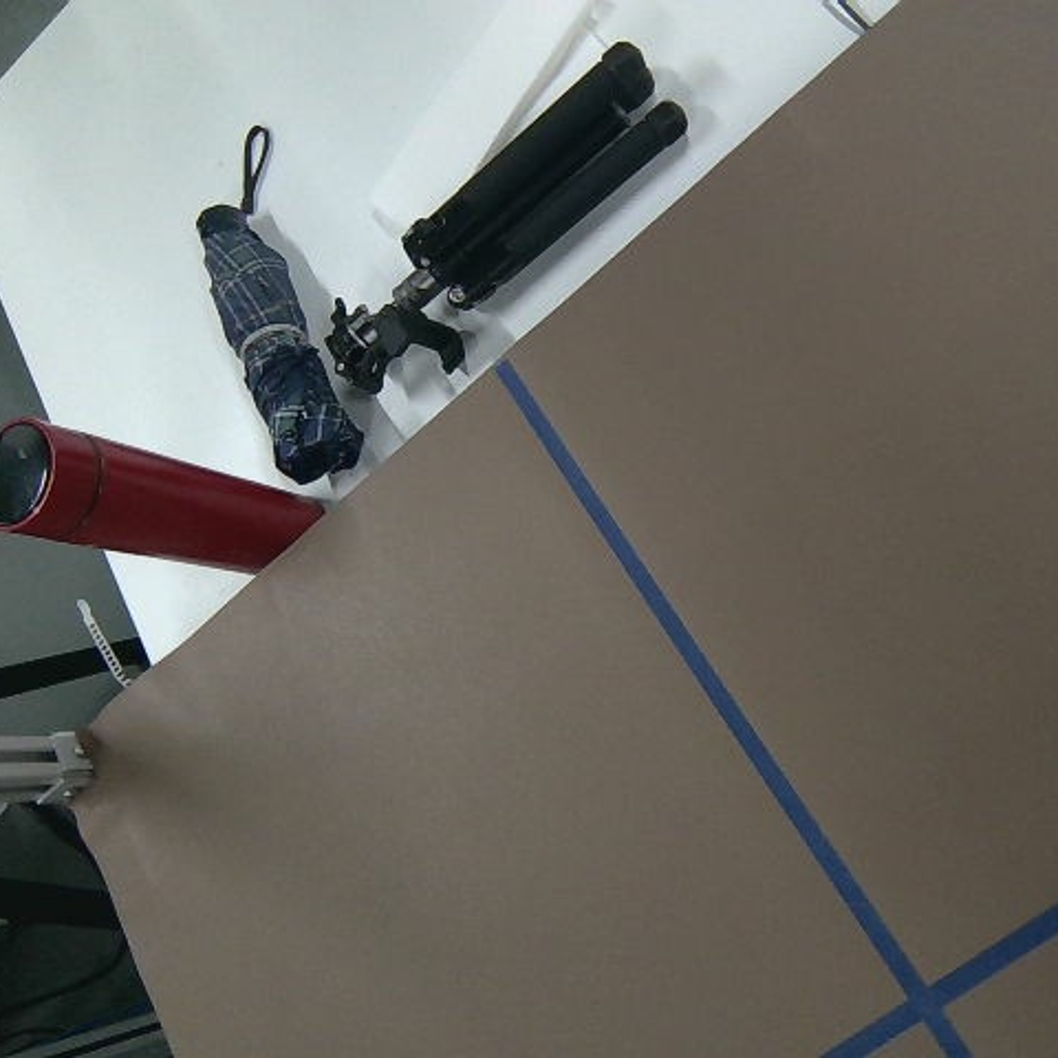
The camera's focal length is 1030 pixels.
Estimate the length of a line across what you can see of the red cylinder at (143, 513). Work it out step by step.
True size ≈ 6.0 cm
Edge pixels: (133, 551), (160, 456)
Size in the image = √((160 − 133)² + (551 − 456)²) = 99 px
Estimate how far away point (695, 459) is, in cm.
54.3
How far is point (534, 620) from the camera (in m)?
0.565
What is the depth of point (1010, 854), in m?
0.454
